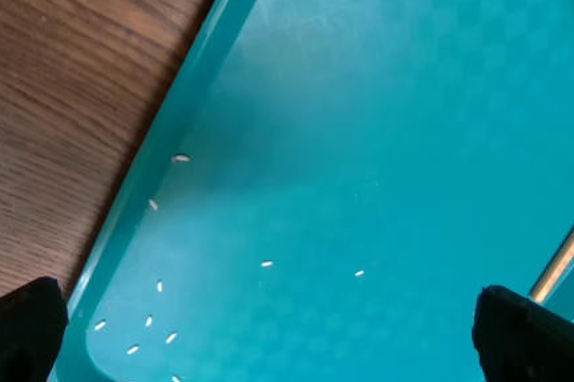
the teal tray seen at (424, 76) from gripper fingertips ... 15.4 cm
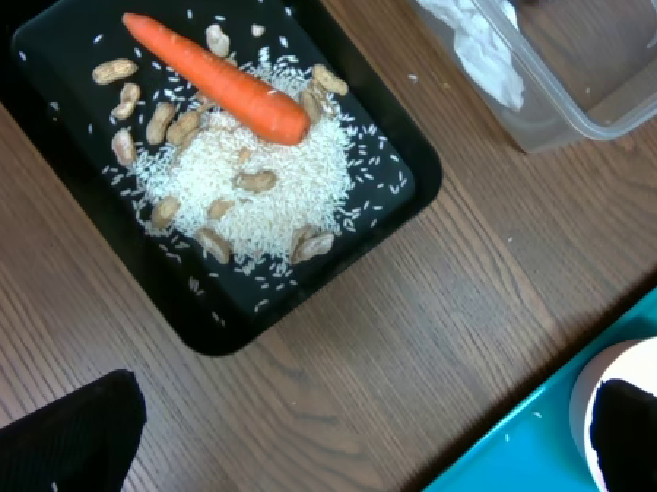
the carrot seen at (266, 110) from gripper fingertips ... 22.7 cm
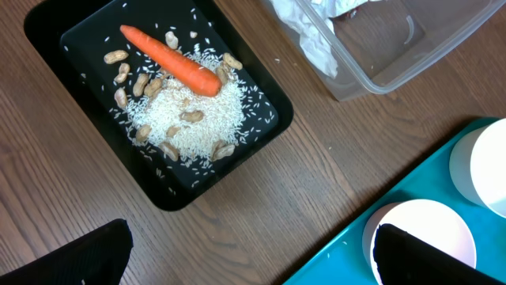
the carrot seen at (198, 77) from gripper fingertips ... 22.7 cm
